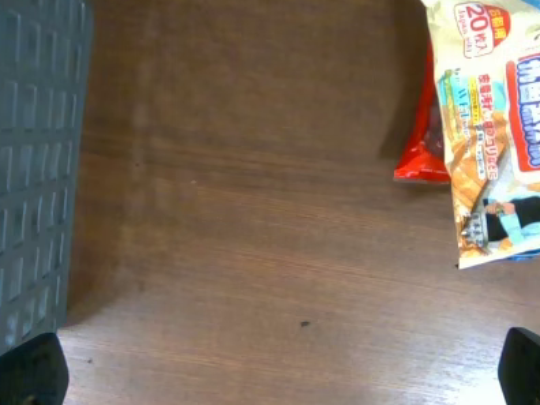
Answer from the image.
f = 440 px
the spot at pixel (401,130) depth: 379 millimeters.
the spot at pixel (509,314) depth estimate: 396 millimeters.
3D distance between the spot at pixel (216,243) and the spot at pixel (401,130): 191 millimeters.
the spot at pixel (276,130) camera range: 384 millimeters.
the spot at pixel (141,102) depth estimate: 387 millimeters.
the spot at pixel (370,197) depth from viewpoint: 388 millimeters.
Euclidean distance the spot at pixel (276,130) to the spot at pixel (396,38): 127 millimeters.
